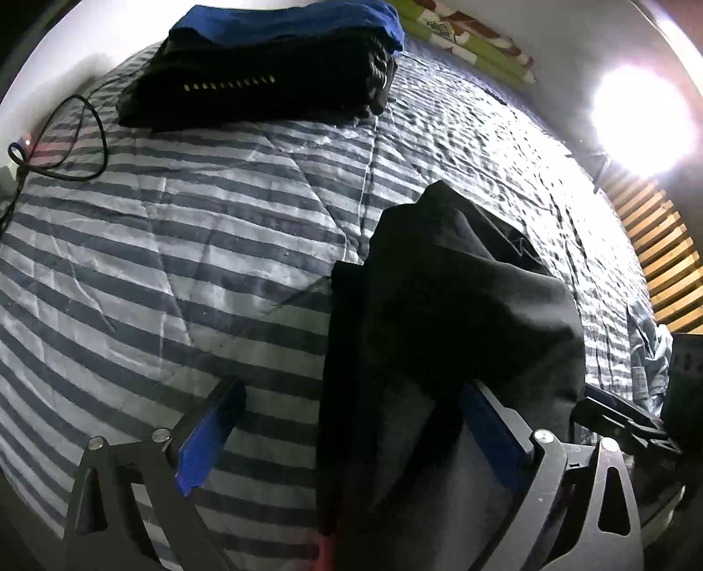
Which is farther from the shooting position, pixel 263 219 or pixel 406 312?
pixel 263 219

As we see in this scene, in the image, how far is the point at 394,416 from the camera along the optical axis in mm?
109

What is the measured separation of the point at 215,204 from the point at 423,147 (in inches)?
8.28

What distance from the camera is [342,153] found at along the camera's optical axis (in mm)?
196

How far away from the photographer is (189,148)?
156 millimetres

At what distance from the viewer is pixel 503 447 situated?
72 mm

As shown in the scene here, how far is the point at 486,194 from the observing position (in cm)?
24.3

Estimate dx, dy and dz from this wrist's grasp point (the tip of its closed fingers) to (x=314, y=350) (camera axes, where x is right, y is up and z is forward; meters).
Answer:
(-0.017, 0.009, 0.001)

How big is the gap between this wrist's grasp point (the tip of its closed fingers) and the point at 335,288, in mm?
44

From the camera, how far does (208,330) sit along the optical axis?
11.9cm

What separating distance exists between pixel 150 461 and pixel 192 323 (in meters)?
0.08

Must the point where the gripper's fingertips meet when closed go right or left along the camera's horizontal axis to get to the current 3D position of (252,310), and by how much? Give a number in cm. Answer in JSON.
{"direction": "left", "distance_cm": 4.9}

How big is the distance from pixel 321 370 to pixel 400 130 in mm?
254

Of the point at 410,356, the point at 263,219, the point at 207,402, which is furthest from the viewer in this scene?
the point at 263,219

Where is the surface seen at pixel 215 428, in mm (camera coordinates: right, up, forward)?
(-50, -48, 83)

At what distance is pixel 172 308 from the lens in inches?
4.58

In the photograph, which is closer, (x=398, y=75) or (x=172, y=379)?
(x=172, y=379)

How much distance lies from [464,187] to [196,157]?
236 millimetres

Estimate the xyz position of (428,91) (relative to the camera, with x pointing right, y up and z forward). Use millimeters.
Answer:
(129, 345, 339)

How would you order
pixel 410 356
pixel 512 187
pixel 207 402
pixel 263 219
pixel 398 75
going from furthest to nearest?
pixel 398 75
pixel 512 187
pixel 263 219
pixel 410 356
pixel 207 402

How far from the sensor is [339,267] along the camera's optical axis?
148 millimetres

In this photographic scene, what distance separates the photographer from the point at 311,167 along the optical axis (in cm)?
17.9

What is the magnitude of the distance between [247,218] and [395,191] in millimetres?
114

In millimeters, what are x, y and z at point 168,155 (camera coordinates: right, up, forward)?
(-137, 108, 149)

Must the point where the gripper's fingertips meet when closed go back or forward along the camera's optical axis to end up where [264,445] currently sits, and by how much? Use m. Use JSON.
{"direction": "back", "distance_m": 0.024}

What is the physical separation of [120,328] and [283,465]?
4.22 inches
